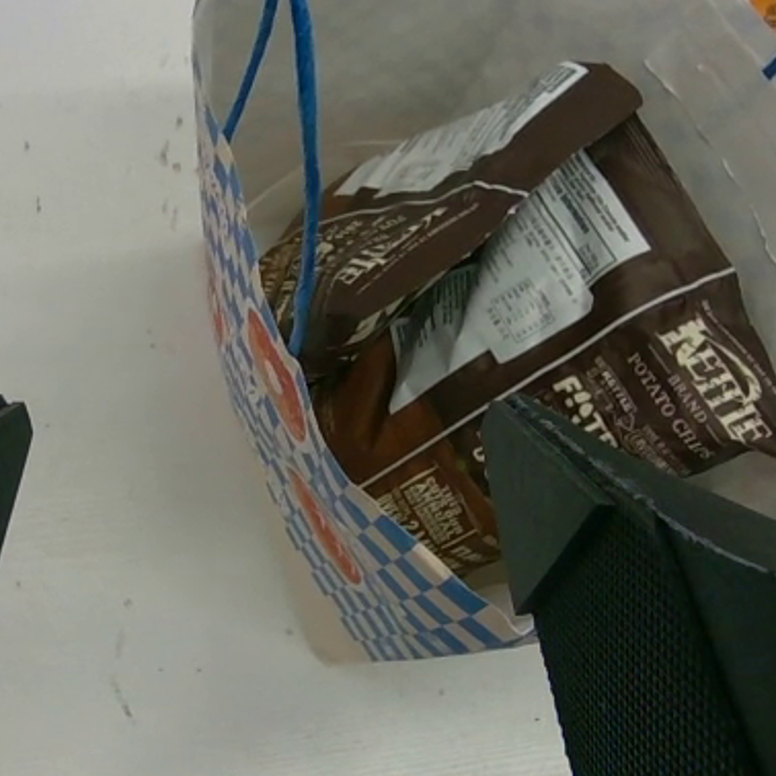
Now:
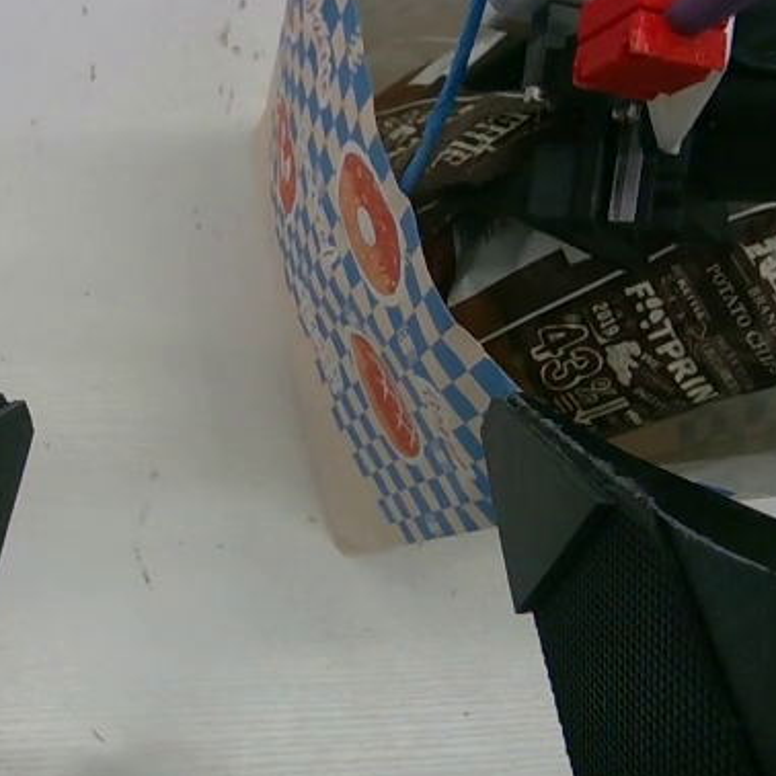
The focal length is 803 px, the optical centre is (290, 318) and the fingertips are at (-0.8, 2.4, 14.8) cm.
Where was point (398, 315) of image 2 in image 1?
[308, 465]
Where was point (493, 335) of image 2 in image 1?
[433, 441]
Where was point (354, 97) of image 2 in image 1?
[244, 255]
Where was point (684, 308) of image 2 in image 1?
[611, 401]
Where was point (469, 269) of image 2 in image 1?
[406, 376]
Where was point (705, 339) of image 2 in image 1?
[634, 431]
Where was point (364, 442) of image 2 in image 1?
[317, 564]
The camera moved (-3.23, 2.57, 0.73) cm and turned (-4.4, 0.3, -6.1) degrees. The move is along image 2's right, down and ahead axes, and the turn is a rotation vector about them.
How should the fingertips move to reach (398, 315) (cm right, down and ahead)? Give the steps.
Same point in image 1: (308, 465)
Lens distortion: small
Corrected for the turn = (308, 465) rotated by (4.4, -0.3, 6.1) degrees = (291, 403)
Shift in x = 291 - 398 = -107 px
Pixels from centre = 291 - 290 = 1 px
Depth = (focal length * move right - pixels from centre * move ahead) / shift = (803 * (-3.23) - 1 * 0.73) / (-107) = (-2593.69 - 0.73) / (-107) = -2594.42 / (-107) = 24.2 cm
Right of the camera = (x - centre x) * depth / focal length = (398 - 290) * 24.2 / 803 = 3.3 cm
Down from the camera = (y - centre y) * depth / focal length = (315 - 318) * 24.2 / 803 = -0.1 cm
From the fingertips = (right, down, depth) - fingertips = (3.3, -0.1, 24.2) - (-0.8, 2.4, 14.8) = (4.1, -2.5, 9.4) cm
Between the fingers? no
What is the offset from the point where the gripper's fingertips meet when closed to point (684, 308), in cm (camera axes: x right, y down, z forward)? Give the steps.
Same point in image 1: (611, 401)
Lens distortion: small
Corrected for the turn = (611, 401) rotated by (4.4, -0.3, 6.1) degrees = (597, 372)
Shift in x = 597 - 684 = -87 px
Pixels from centre = 597 - 290 = 307 px
Depth = (focal length * move right - pixels from centre * move ahead) / shift = (803 * (-3.23) - 307 * 0.73) / (-87) = (-2593.69 - 224.11) / (-87) = -2817.8 / (-87) = 32.4 cm
Right of the camera ≈ 16.0 cm
Down from the camera ≈ -0.4 cm
From the fingertips = (right, down, depth) - fingertips = (16.0, -0.4, 32.4) - (-0.8, 2.4, 14.8) = (16.8, -2.8, 17.6) cm
Between the fingers? no
